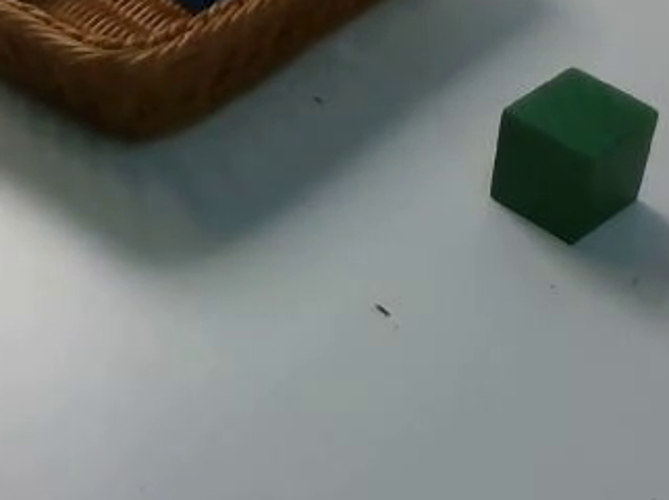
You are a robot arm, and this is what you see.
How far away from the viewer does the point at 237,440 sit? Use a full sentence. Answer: The camera sees the point at 237,440 at a depth of 49.7 cm.
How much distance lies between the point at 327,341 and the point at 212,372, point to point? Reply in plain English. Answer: Straight-line distance, the point at 327,341 to the point at 212,372: 5.2 cm.
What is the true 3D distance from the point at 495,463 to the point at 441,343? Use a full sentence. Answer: The vector from the point at 495,463 to the point at 441,343 has a length of 6.7 cm.
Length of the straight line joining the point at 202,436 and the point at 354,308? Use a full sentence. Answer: A string stretched from the point at 202,436 to the point at 354,308 would measure 9.8 cm.
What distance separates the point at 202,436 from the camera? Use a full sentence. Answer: Relative to the camera, the point at 202,436 sits at a depth of 49.8 cm.
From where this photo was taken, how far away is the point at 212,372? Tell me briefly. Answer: The depth of the point at 212,372 is 52.5 cm.
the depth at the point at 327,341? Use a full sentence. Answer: The image puts the point at 327,341 at a depth of 54.0 cm.
